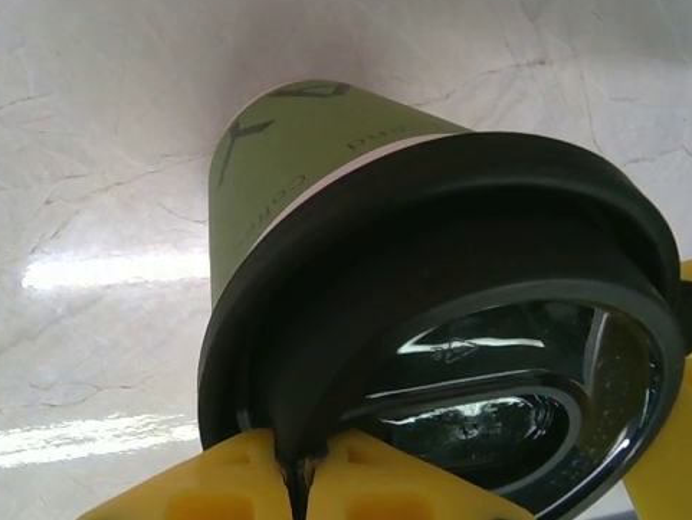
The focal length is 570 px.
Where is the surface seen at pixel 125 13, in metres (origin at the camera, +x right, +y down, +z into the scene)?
(-0.060, -0.067, 0.147)

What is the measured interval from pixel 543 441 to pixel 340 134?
2.60 inches

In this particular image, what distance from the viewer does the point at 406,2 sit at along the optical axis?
169mm

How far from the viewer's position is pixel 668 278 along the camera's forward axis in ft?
0.319

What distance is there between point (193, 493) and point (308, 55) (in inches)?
5.28

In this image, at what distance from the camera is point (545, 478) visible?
10.8 centimetres

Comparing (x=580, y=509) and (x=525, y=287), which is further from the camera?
(x=580, y=509)

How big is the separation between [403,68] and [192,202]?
0.080 metres

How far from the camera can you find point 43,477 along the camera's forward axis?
0.222m

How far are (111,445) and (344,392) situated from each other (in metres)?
0.187

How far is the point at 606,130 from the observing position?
21.6cm

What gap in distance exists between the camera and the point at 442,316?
71 millimetres

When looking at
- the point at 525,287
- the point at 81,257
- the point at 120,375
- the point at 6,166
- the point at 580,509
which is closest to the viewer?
the point at 525,287

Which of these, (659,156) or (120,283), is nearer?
(120,283)

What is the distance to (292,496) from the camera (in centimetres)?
7.3

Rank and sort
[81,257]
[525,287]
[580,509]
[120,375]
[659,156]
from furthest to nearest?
[659,156], [120,375], [81,257], [580,509], [525,287]

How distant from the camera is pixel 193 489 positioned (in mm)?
70

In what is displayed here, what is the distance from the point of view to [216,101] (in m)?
0.167

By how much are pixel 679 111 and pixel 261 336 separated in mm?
206

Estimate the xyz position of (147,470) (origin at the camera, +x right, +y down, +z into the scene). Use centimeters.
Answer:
(-8.5, 9.0, 23.7)

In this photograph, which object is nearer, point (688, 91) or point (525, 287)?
point (525, 287)

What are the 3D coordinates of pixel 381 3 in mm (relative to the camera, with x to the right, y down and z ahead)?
(11, -76, 167)
